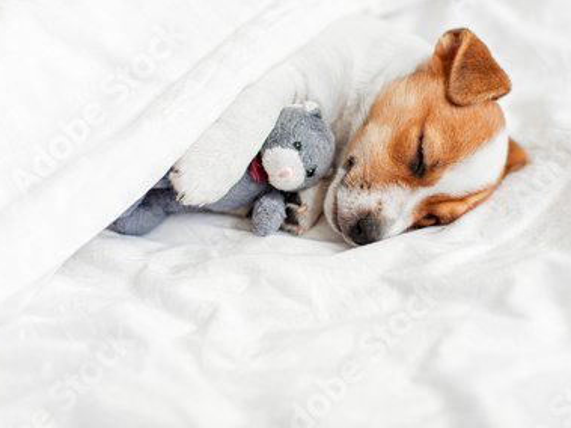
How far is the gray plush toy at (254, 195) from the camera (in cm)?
63.6
